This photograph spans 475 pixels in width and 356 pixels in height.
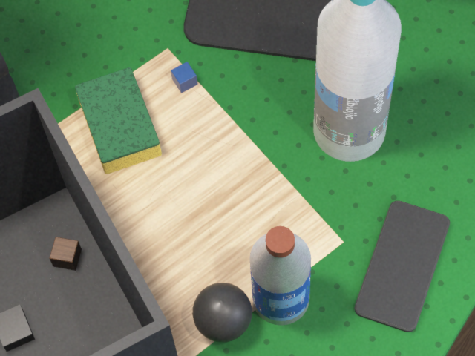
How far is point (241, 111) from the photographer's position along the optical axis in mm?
1545

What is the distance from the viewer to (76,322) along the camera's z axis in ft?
4.698

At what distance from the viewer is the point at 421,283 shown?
1.432m

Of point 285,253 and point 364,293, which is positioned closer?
point 285,253

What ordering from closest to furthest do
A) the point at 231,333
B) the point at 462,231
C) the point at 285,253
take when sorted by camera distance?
1. the point at 285,253
2. the point at 231,333
3. the point at 462,231

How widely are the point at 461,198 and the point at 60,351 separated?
1.642 feet

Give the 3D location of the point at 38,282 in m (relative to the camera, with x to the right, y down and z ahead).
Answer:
(-0.231, 0.121, 1.455)

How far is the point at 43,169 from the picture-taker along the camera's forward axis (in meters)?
1.441

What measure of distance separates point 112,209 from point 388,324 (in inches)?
13.91

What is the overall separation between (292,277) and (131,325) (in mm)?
224

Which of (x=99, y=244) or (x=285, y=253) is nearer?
(x=285, y=253)

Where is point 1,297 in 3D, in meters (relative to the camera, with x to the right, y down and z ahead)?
(-0.272, 0.138, 1.448)

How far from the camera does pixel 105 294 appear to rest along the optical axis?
1.446m

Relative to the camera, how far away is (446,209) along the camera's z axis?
1.479 metres

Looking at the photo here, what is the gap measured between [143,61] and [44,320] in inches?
14.06

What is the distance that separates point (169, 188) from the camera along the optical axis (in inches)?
59.20

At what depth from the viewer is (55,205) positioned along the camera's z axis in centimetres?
149.6
